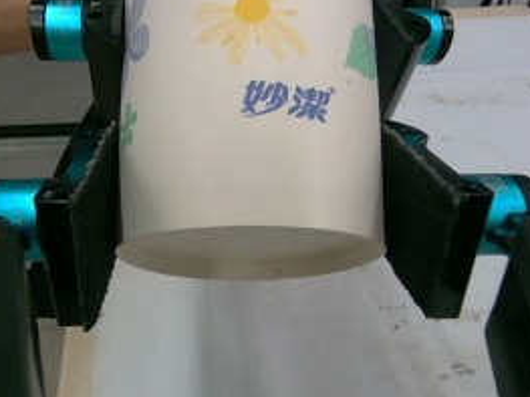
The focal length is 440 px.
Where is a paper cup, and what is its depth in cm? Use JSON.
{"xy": [252, 154], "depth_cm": 7.7}
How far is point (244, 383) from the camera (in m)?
0.19
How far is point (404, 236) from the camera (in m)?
0.09
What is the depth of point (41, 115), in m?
1.67
